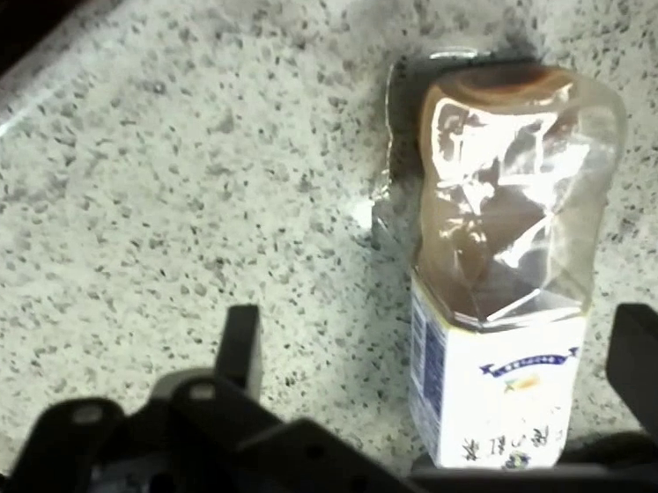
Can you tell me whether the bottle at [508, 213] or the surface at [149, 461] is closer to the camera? surface at [149, 461]
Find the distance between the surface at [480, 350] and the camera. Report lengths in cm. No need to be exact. 23
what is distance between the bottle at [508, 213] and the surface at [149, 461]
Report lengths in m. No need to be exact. 0.15
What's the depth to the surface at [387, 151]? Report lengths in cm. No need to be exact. 25
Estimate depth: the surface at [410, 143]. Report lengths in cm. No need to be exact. 25
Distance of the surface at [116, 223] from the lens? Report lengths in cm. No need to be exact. 24
